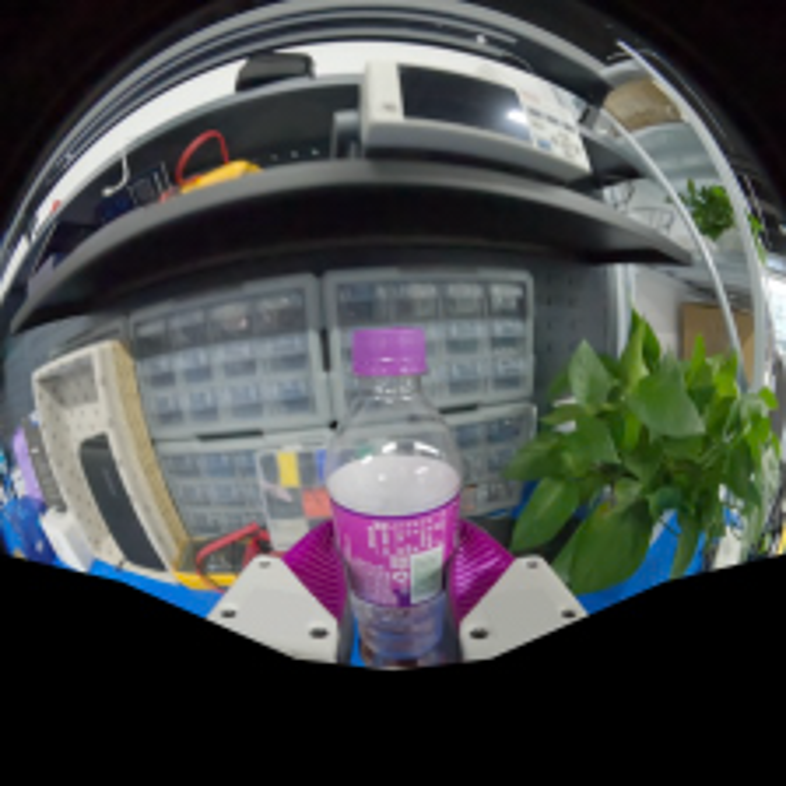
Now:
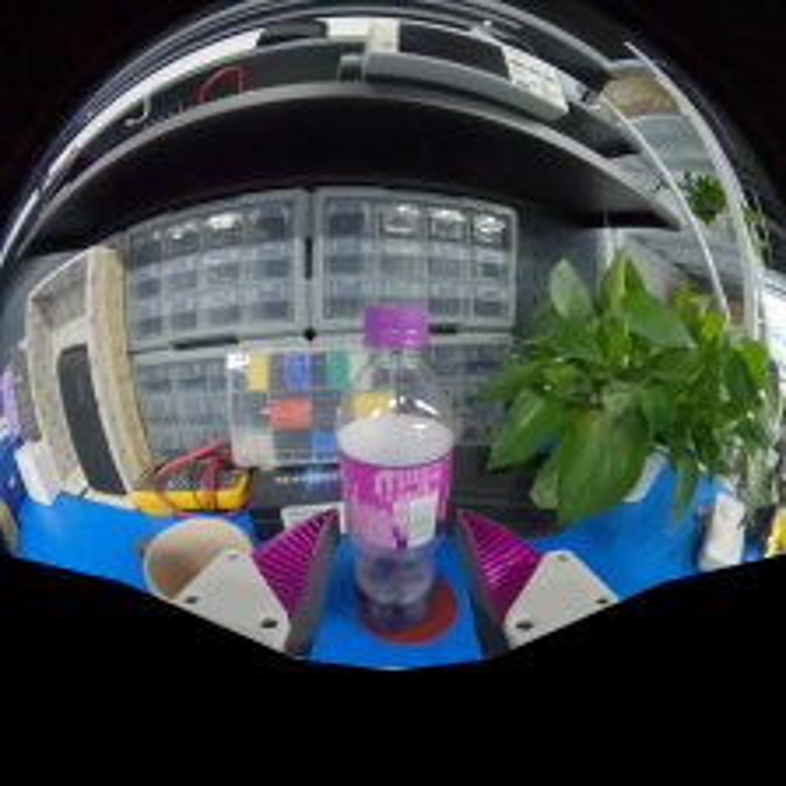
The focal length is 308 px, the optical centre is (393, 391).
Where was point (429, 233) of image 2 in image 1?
[446, 312]
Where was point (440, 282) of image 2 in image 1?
[459, 362]
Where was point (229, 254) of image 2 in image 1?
[243, 349]
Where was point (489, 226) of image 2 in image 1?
[505, 296]
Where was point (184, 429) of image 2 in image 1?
[217, 510]
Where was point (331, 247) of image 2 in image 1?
[347, 337]
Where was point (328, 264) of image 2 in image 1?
[345, 356]
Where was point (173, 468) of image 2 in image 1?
[212, 550]
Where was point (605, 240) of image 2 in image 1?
[615, 272]
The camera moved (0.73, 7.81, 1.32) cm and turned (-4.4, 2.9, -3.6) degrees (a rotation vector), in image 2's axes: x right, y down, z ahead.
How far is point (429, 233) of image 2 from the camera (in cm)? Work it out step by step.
Same point in image 1: (446, 312)
Lens distortion: too large to triangulate
Depth by eye ≈ 35.0 cm
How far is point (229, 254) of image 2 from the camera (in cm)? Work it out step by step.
Same point in image 1: (243, 349)
Lens distortion: too large to triangulate
Depth by eye ≈ 30.6 cm
